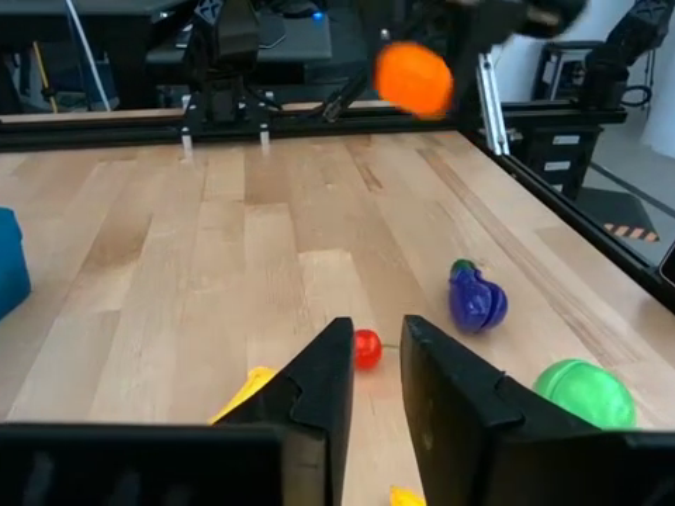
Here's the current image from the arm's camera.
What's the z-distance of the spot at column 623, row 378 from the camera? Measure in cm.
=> 29.7 centimetres.
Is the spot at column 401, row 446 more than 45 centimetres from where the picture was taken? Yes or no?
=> No.
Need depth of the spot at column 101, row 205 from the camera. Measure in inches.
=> 19.2 inches.
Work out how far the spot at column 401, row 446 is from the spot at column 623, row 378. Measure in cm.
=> 16.1 centimetres.
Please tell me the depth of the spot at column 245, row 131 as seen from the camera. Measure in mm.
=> 648 millimetres.
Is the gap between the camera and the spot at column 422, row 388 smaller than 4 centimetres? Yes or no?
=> No.
